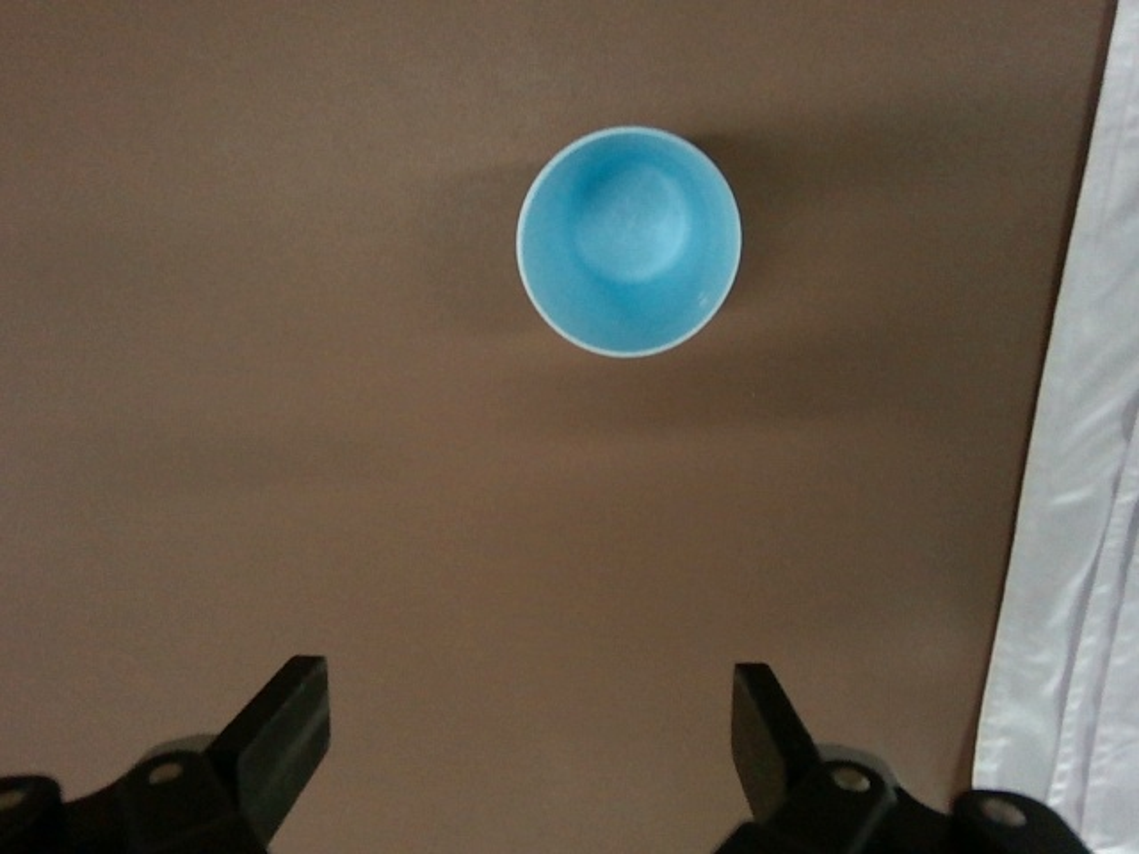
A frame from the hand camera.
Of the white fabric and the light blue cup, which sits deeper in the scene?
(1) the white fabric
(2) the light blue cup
(1)
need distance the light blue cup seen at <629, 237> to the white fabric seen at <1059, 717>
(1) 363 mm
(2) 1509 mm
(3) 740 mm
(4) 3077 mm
(1)
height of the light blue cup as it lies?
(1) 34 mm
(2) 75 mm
(2)
